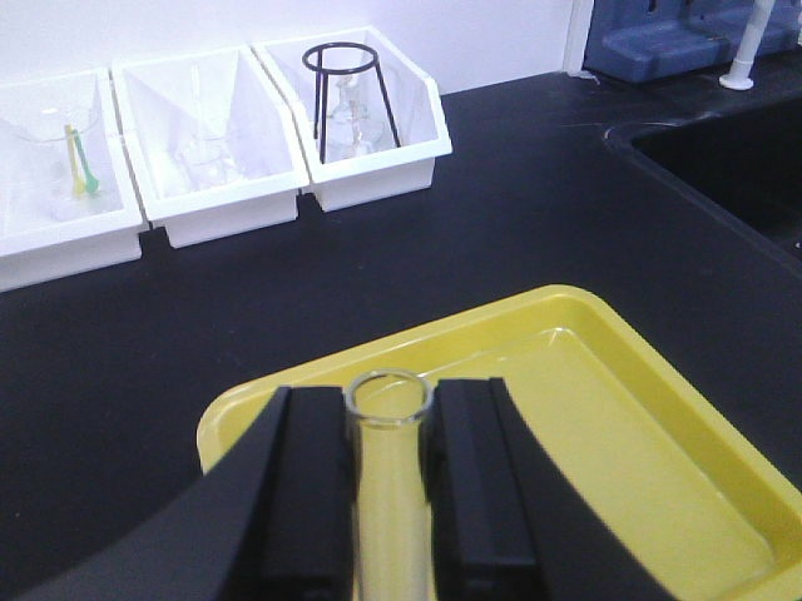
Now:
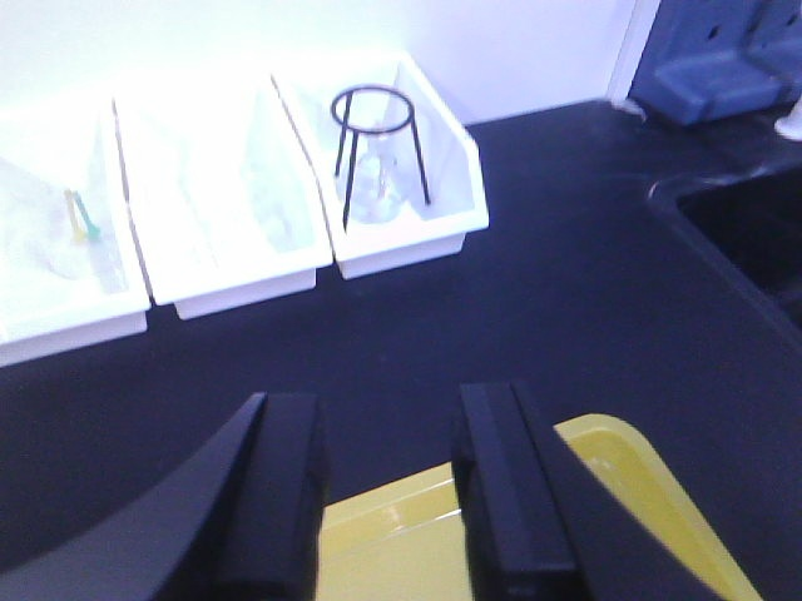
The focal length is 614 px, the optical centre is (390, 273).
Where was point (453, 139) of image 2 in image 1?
[416, 84]
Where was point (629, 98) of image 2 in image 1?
[583, 69]
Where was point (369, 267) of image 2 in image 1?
[346, 199]
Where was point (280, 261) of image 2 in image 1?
[261, 182]
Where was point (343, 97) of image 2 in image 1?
[315, 51]
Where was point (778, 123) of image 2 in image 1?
[722, 78]
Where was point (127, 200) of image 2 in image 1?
[121, 133]
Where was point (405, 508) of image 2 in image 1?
[381, 364]
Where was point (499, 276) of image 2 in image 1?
[467, 203]
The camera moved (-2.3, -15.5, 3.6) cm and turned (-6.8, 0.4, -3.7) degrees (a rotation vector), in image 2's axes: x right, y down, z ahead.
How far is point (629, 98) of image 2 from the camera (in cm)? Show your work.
In image 1: (583, 69)
Lens distortion: small
Corrected for the turn = (583, 69) rotated by (6.8, -0.4, 3.7) degrees = (603, -1)
Shift in y = -1 - 98 = -99 px
Pixels from centre = -1 - 273 = -274 px
Depth = (focal length × move down - pixels from centre × move ahead) / shift = (614 × (-15.5) - (-274) × 3.6) / (-99) = (-9517 - (-986.4)) / (-99) = -8530.6 / (-99) = 86.2 cm
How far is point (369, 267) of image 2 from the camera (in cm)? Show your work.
In image 1: (346, 199)
Lens distortion: small
Corrected for the turn = (346, 199) rotated by (6.8, -0.4, 3.7) degrees = (348, 121)
Shift in y = 121 - 267 = -146 px
Pixels from centre = 121 - 273 = -152 px
Depth = (focal length × move down - pixels from centre × move ahead) / shift = (614 × (-15.5) - (-152) × 3.6) / (-146) = (-9517 - (-547.2)) / (-146) = -8969.8 / (-146) = 61.4 cm
